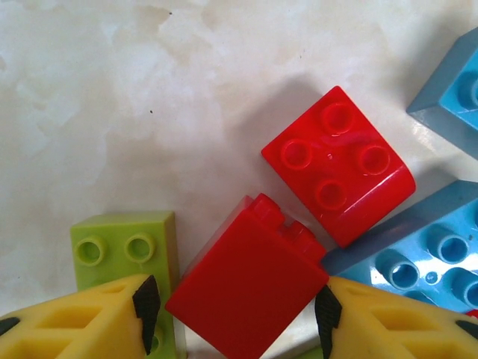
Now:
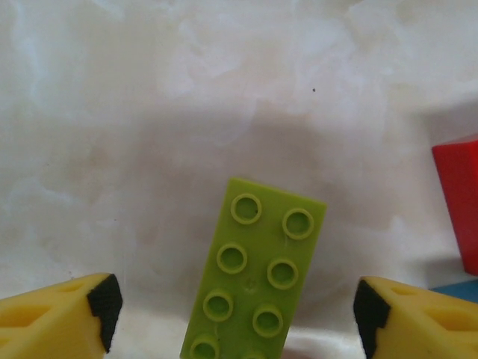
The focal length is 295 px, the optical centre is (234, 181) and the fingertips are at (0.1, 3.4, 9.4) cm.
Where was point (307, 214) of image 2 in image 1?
[143, 238]
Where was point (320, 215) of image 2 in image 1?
[159, 233]
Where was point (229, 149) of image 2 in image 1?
[96, 185]
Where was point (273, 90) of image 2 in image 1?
[116, 122]
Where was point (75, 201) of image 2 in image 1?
out of view
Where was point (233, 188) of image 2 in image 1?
[74, 237]
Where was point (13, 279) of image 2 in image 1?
out of view
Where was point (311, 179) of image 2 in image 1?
[174, 191]
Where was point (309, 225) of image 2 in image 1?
[149, 246]
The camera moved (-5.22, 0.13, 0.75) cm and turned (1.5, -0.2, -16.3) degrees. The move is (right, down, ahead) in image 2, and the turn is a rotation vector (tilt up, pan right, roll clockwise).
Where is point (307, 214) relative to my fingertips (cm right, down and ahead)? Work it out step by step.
In image 1: (143, 238)
Lens distortion: small
Corrected for the turn = (143, 238) rotated by (-1.5, 0.2, 16.3) degrees = (130, 218)
Shift in x = 130 − 307 = -177 px
Pixels from centre = 130 − 234 = -104 px
Depth = (focal length × move right − pixels from centre × move ahead) ÷ shift = (295 × (-5.22) − (-104) × 0.75) ÷ (-177) = (-1539.9 − (-78)) ÷ (-177) = -1461.9 ÷ (-177) = 8.3 cm
Right of the camera = (x − centre x) × depth ÷ focal length = (307 − 234) × 8.3 ÷ 295 = 2.1 cm
Down from the camera = (y − centre y) × depth ÷ focal length = (214 − 181) × 8.3 ÷ 295 = 0.9 cm
From the fingertips = (right, down, depth) − fingertips = (2.1, 0.9, 8.3) − (0.1, 3.4, 9.4) = (2.0, -2.5, -1.1) cm
Between the fingers? no
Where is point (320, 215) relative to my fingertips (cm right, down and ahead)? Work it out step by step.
In image 1: (159, 233)
Lens distortion: small
Corrected for the turn = (159, 233) rotated by (-1.5, 0.2, 16.3) degrees = (147, 218)
Shift in x = 147 − 320 = -173 px
Pixels from centre = 147 − 234 = -87 px
Depth = (focal length × move right − pixels from centre × move ahead) ÷ shift = (295 × (-5.22) − (-87) × 0.75) ÷ (-173) = (-1539.9 − (-65.25)) ÷ (-173) = -1474.65 ÷ (-173) = 8.5 cm
Right of the camera = (x − centre x) × depth ÷ focal length = (320 − 234) × 8.5 ÷ 295 = 2.5 cm
Down from the camera = (y − centre y) × depth ÷ focal length = (215 − 181) × 8.5 ÷ 295 = 1.0 cm
From the fingertips = (right, down, depth) − fingertips = (2.5, 1.0, 8.5) − (0.1, 3.4, 9.4) = (2.4, -2.4, -0.9) cm
Between the fingers? no
